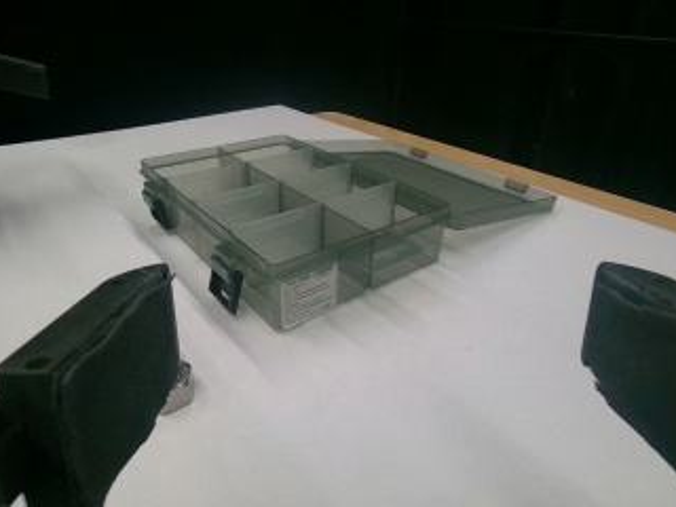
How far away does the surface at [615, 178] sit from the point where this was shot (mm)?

1571 millimeters

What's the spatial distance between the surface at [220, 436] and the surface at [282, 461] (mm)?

28 millimeters

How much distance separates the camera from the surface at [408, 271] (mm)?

292 millimeters

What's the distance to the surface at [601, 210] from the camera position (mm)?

391 millimeters

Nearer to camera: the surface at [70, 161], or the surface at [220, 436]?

the surface at [220, 436]

